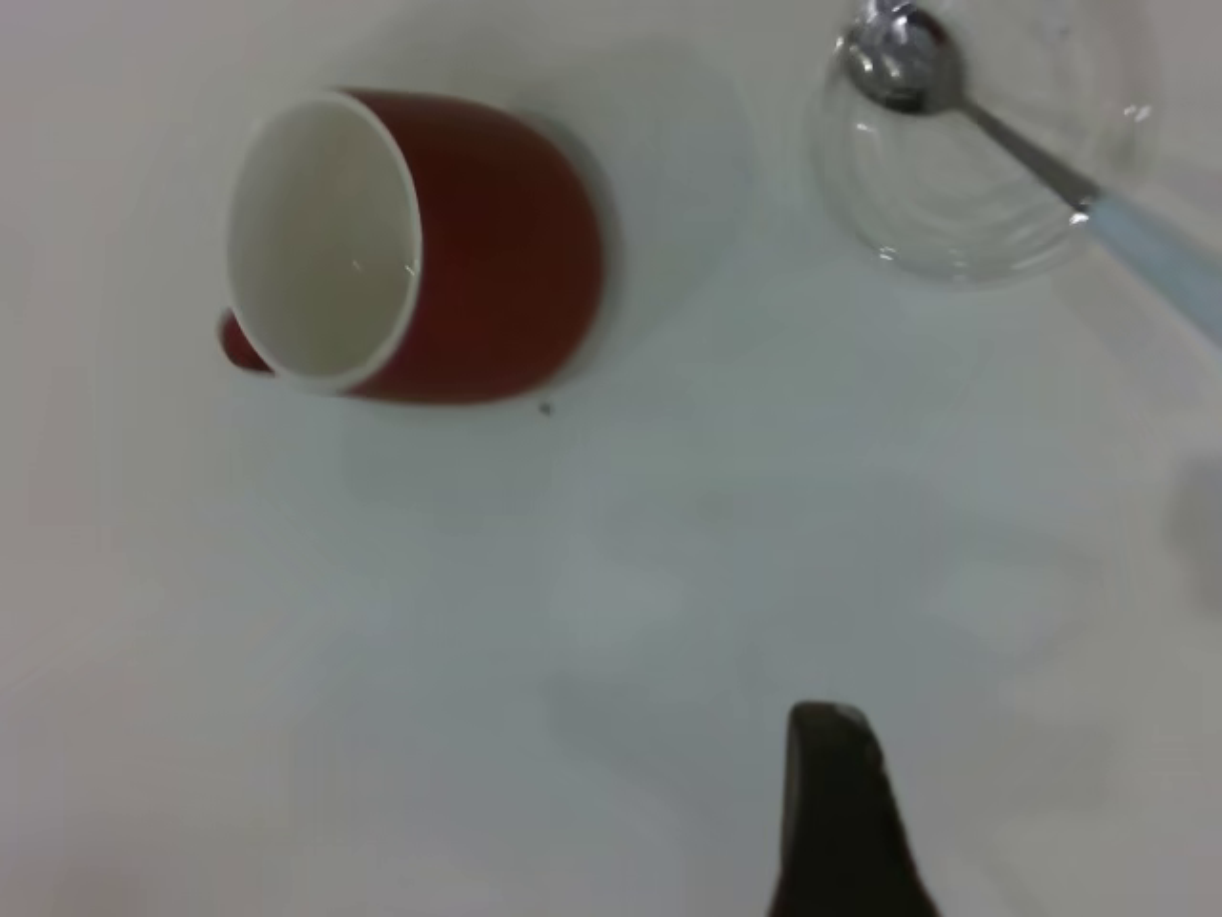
Question: How wide does the hand have to open to take the red cup?
Answer: approximately 112 mm

Question: How far away from the viewer does the red cup sit?
Answer: approximately 304 mm

Question: How long would a straight line from the spoon near (902, 56) to the red cup near (417, 247) be?
Answer: approximately 140 mm

